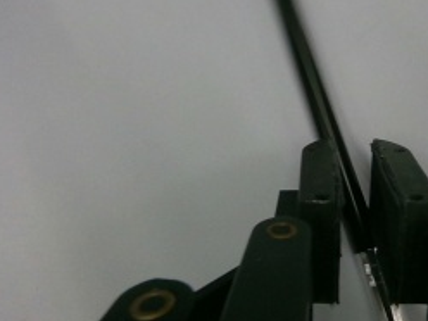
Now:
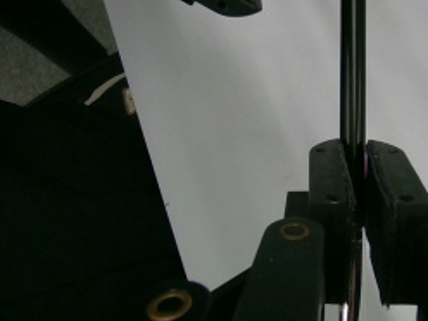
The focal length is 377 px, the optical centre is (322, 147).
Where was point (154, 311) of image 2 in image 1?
on the gripper
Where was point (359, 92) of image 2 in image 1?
moved
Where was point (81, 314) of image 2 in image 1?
out of view
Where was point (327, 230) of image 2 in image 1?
on the gripper
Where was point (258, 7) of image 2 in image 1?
moved
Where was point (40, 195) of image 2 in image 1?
out of view
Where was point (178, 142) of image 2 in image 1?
out of view
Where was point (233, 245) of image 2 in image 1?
out of view
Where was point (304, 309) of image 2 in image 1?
on the gripper
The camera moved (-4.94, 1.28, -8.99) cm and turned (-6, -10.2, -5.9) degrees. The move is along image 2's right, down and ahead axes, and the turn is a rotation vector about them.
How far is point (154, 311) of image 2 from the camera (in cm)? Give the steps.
Same point in image 1: it moves with the camera, so can't triangulate
Estimated depth ≈ 5.4 cm
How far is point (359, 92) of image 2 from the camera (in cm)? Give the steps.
Same point in image 1: it moved, so can't triangulate
Estimated depth ≈ 9.0 cm
